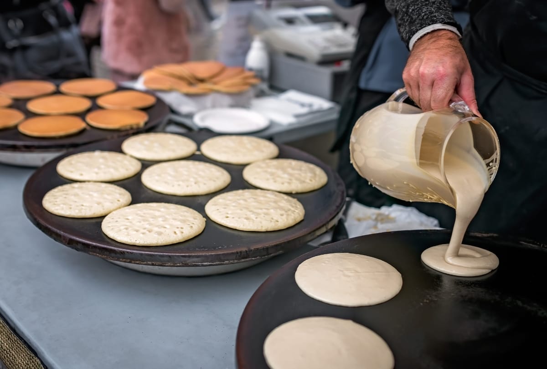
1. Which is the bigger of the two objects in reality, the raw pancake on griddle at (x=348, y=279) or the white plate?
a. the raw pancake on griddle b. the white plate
b
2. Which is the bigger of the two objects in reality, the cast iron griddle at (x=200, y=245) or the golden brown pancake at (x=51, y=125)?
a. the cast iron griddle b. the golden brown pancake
a
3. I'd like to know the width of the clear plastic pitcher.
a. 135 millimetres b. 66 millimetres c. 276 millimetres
a
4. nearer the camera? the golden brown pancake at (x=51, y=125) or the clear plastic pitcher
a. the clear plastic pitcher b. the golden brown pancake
a
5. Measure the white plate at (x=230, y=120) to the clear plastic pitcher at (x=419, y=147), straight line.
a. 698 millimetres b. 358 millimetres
a
